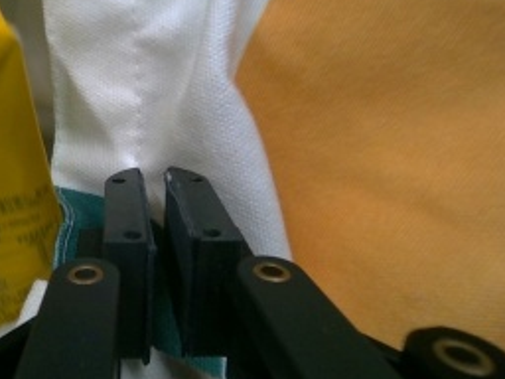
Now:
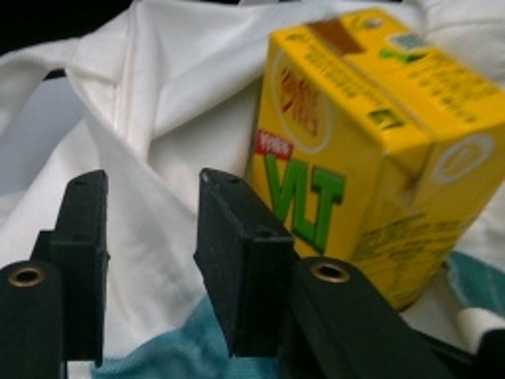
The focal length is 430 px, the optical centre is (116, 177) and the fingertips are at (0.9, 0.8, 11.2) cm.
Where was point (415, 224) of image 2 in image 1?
out of view
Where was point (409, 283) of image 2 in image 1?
[20, 278]
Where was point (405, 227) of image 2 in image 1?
out of view
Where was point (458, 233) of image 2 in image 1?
[37, 212]
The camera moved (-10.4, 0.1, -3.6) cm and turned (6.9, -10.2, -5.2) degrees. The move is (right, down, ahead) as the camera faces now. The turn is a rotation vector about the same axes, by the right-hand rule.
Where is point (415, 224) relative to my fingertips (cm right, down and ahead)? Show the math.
Match in image 1: out of view, so can't triangulate
Depth by eye ≈ 12.0 cm
Right of the camera = (x − centre x) × depth ÷ focal length = (415 − 116) × 12.0 ÷ 430 = 8.3 cm
Down from the camera = (y − centre y) × depth ÷ focal length = (224 − 177) × 12.0 ÷ 430 = 1.3 cm
From the fingertips = (right, down, depth) − fingertips = (8.3, 1.3, 12.0) − (0.9, 0.8, 11.2) = (7.4, 0.5, 0.8) cm
Between the fingers? no
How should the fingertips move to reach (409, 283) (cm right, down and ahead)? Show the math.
Match in image 1: (20, 278)
Lens distortion: small
With the camera's turn undone = (20, 278) rotated by (-6.9, 10.2, 5.2) degrees = (85, 325)
Disparity in x = 85 − 409 = -324 px
Pixels from centre = 85 − 116 = -31 px
Depth = (focal length × move right − pixels from centre × move ahead) ÷ disparity = (430 × (-10.4) − (-31) × (-3.6)) ÷ (-324) = (-4472 − 111.6) ÷ (-324) = -4583.6 ÷ (-324) = 14.1 cm
Right of the camera = (x − centre x) × depth ÷ focal length = (409 − 116) × 14.1 ÷ 430 = 9.6 cm
Down from the camera = (y − centre y) × depth ÷ focal length = (283 − 177) × 14.1 ÷ 430 = 3.5 cm
From the fingertips = (right, down, depth) − fingertips = (9.6, 3.5, 14.1) − (0.9, 0.8, 11.2) = (8.7, 2.7, 2.9) cm
Between the fingers? no
